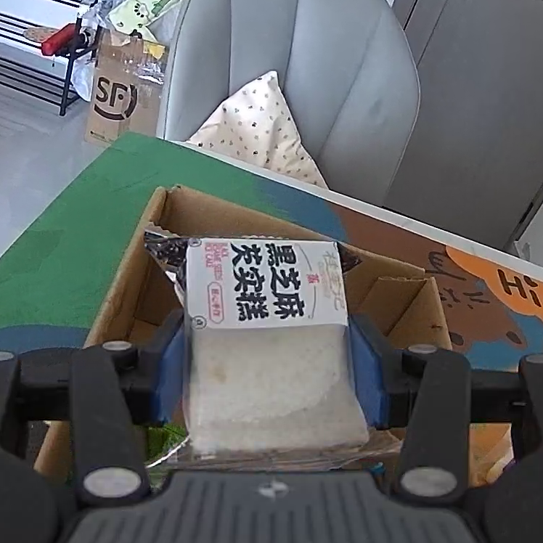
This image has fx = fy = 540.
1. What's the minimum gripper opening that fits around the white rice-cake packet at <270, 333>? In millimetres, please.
38 mm.
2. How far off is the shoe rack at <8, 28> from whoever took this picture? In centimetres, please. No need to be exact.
189 cm.
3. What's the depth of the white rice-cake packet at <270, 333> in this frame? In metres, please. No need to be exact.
0.13 m.
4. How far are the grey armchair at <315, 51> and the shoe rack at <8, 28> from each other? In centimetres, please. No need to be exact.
156 cm.
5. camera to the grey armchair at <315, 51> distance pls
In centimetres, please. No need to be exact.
88 cm.
